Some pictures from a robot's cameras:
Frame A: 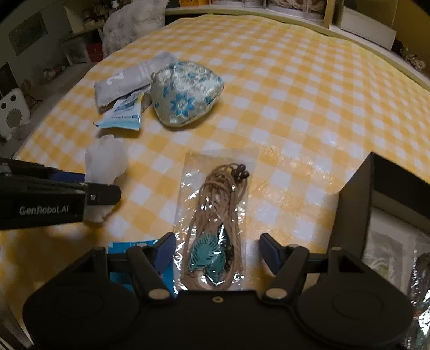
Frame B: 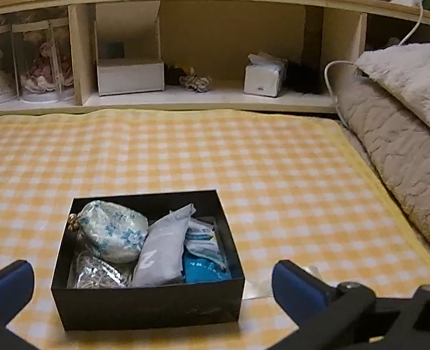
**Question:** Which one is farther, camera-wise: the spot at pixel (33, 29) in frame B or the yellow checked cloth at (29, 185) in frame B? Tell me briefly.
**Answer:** I think the spot at pixel (33, 29) in frame B.

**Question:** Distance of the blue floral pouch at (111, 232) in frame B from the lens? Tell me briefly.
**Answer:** It's roughly 42 centimeters from the lens.

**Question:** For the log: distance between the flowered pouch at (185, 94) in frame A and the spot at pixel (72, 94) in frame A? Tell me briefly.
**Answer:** About 26 centimeters, straight-line.

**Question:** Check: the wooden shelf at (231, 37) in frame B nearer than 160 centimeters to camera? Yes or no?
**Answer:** Yes.

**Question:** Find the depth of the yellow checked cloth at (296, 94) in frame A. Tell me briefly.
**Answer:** 24 centimeters.

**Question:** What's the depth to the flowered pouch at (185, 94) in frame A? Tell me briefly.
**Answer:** Roughly 20 centimeters.

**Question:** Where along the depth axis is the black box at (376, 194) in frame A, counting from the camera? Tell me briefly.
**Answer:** The depth is 15 centimeters.

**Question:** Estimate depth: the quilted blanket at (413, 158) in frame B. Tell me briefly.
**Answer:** I'd say 61 centimeters.

